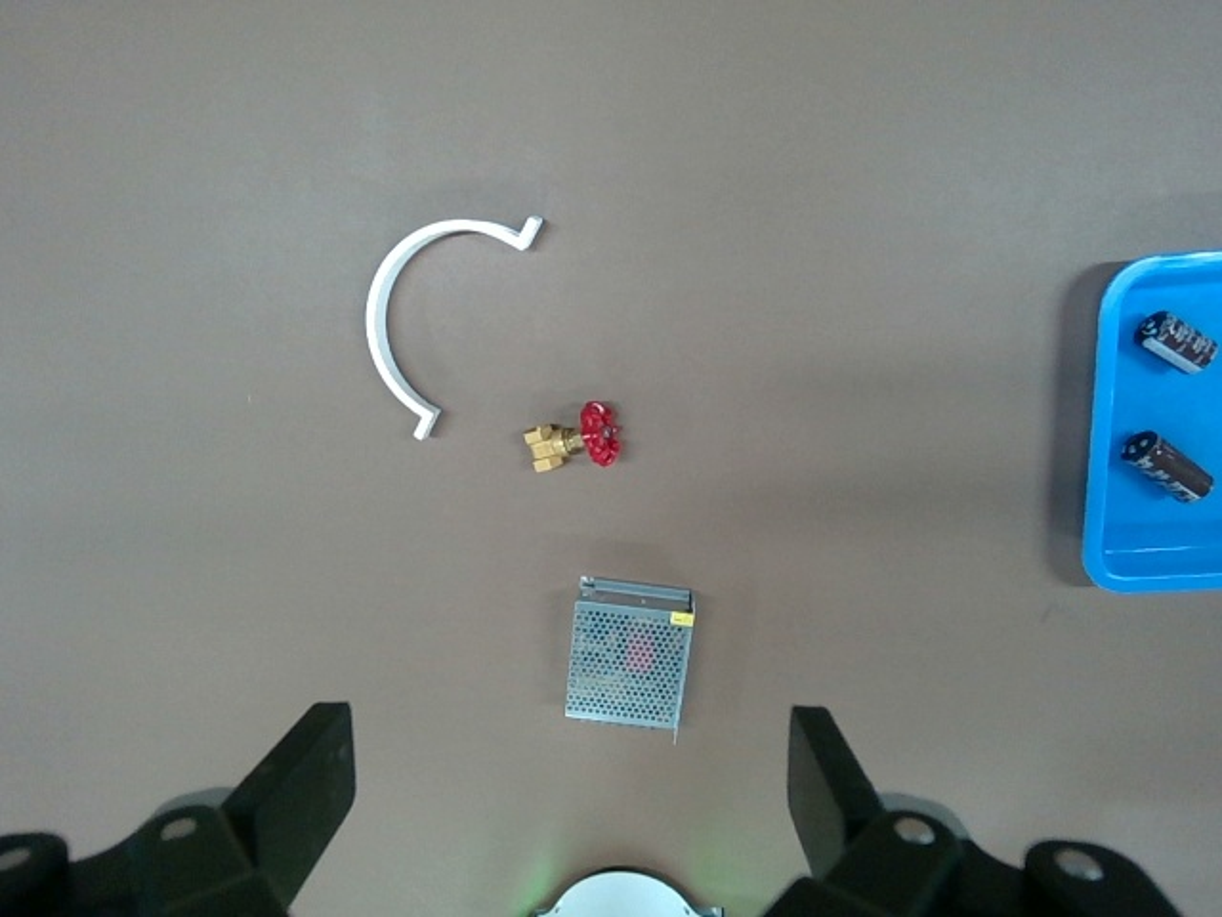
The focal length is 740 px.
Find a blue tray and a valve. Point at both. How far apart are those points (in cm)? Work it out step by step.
Blue tray: pixel (1148, 543), depth: about 61.3 cm
Valve: pixel (554, 444), depth: about 59.6 cm
Offset across the image: about 50.1 cm
Depth offset = 61.3 - 59.6 = 1.7 cm
Total distance = sqrt(offset across the image^2 + depth offset^2) = sqrt(50.1^2 + 1.7^2) = 50.1 cm
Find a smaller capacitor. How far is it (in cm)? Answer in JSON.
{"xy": [1148, 449], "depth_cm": 56.8}
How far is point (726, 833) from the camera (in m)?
0.697
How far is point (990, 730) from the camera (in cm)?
66.0
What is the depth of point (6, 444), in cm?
64.4
